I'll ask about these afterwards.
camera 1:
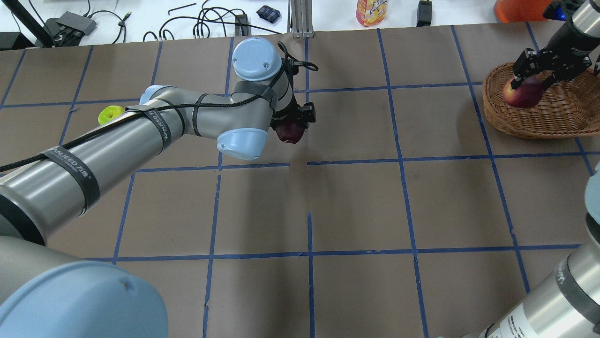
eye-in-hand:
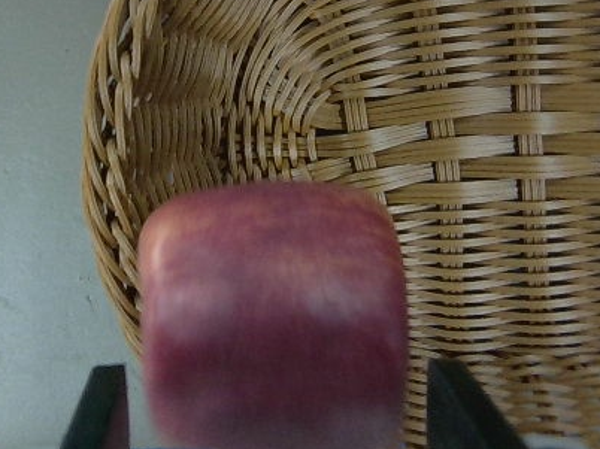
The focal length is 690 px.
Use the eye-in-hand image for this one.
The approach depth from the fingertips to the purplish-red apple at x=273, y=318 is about 1.7 cm.
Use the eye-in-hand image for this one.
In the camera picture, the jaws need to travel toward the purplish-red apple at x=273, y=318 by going up.
